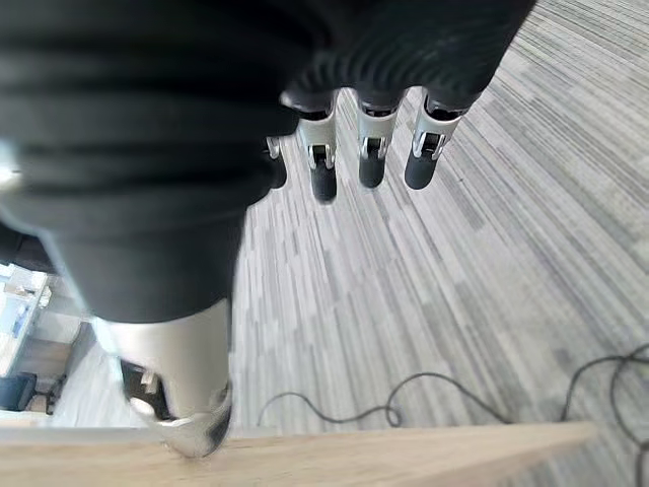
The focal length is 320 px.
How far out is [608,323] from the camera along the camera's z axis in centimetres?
55.3

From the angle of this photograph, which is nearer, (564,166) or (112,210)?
(112,210)

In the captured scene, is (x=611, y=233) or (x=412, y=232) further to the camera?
(x=412, y=232)

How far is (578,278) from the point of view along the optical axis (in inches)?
23.85

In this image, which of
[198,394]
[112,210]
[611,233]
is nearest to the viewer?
[112,210]

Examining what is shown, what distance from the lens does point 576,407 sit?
544 mm

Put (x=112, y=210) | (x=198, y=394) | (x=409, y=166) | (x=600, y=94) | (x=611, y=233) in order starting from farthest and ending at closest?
(x=600, y=94) → (x=611, y=233) → (x=409, y=166) → (x=198, y=394) → (x=112, y=210)

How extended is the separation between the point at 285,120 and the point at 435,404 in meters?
0.792

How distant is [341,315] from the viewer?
3.278ft

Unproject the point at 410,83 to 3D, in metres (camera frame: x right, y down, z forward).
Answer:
(0.028, -0.048, 0.088)

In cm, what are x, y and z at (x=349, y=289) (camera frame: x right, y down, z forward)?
(12.9, 9.7, 100.5)

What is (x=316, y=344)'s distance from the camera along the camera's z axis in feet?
3.383

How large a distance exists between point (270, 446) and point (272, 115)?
103 mm

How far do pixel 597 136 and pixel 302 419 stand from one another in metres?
1.027

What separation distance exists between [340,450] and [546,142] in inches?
34.77

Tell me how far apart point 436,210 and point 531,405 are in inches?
19.75

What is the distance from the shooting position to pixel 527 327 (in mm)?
638

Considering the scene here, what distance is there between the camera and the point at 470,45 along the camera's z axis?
7.8cm

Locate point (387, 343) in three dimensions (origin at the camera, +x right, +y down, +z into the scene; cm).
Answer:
(21.2, 22.6, 85.5)

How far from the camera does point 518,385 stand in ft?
2.021

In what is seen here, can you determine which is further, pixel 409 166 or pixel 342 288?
pixel 342 288

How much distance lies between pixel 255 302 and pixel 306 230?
38.0cm

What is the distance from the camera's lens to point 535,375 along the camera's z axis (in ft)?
1.971
